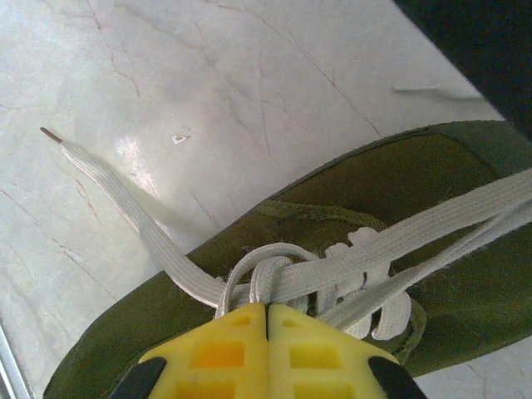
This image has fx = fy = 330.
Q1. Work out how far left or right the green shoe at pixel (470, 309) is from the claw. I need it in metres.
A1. right: 0.090 metres

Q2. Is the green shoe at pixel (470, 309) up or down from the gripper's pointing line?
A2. down

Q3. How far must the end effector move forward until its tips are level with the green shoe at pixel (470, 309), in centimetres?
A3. roughly 3.9 centimetres

